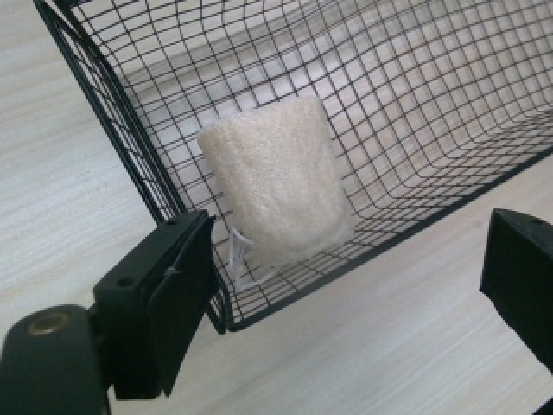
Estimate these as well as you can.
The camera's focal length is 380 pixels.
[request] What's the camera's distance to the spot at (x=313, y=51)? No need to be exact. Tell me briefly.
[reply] It's 24 cm away.
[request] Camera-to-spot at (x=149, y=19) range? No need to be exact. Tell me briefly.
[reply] It's about 23 cm away.
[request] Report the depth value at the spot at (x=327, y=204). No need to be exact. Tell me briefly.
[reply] Roughly 18 cm from the viewpoint.
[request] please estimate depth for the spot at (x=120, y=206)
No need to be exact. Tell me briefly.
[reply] The depth is 22 cm.
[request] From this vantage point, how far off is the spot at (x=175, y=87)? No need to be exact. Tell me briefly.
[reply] I'd say 23 cm.
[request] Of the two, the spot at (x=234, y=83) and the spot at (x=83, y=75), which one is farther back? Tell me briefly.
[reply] The spot at (x=234, y=83) is more distant.
